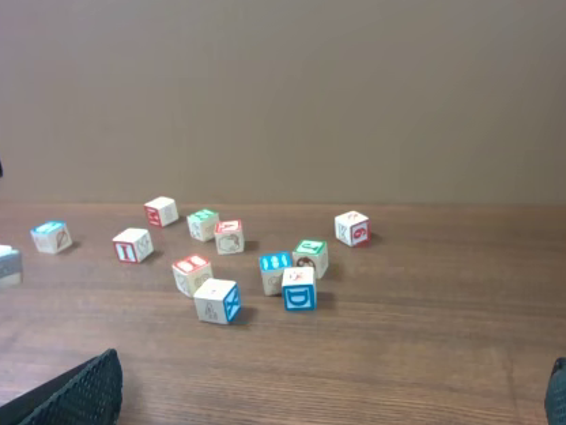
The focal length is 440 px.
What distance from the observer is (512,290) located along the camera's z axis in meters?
0.399

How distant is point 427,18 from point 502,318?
35.5 centimetres

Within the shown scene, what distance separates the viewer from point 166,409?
33.2 centimetres

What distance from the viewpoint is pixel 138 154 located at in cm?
69.5

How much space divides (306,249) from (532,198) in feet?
1.108

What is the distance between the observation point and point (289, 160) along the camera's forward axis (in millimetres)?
635

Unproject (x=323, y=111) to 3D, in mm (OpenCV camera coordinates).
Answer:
(55, -136, 592)

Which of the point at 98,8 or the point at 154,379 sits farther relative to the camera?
the point at 98,8

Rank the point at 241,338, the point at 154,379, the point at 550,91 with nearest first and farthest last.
the point at 154,379
the point at 241,338
the point at 550,91

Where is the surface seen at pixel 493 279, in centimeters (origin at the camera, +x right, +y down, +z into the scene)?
(21.0, 6.7, 41.9)

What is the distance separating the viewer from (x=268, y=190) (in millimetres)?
665

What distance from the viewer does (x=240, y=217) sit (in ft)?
2.081

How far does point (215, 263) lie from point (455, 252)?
27.3 cm

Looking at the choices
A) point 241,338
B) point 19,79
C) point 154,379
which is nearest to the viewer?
point 154,379

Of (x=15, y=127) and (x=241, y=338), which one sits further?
(x=15, y=127)

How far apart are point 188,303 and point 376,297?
18.7cm

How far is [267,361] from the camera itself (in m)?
0.361

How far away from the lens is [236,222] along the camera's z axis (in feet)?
1.756

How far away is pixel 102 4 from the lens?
60.8 cm

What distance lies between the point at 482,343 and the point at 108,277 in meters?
0.402

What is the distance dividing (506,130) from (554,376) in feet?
1.727

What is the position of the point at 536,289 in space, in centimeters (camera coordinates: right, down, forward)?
(24.3, 7.4, 39.5)
